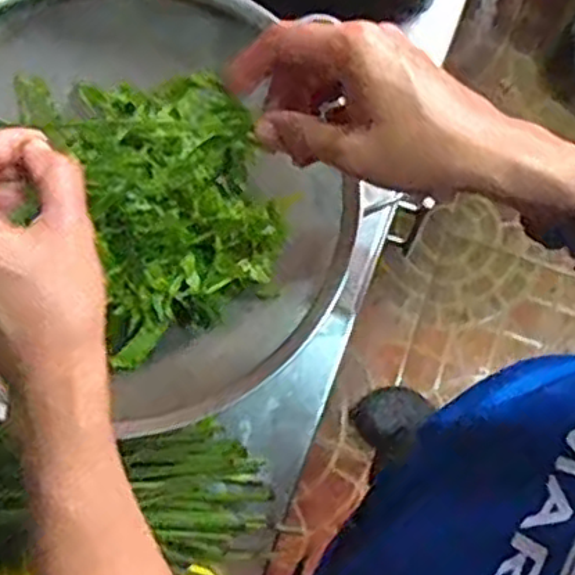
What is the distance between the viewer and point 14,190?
1.203 ft

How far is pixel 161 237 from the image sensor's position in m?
0.46

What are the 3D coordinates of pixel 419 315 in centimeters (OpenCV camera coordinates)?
(21.4, 4.4, 132.1)

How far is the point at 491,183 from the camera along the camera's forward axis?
0.33 metres

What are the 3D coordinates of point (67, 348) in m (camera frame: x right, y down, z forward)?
(-0.088, 0.024, 0.323)

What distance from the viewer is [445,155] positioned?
0.33 meters

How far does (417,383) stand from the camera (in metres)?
1.31

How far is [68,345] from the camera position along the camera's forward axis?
1.063ft

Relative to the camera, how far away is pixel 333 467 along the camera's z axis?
127.0 centimetres

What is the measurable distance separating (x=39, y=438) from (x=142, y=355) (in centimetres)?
14.7

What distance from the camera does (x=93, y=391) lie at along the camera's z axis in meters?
0.33

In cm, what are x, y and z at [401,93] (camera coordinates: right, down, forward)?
(4.6, -7.9, 33.0)

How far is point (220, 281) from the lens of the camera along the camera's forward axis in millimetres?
474

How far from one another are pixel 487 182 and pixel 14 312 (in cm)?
19.7

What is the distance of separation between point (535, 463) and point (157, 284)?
0.24 m
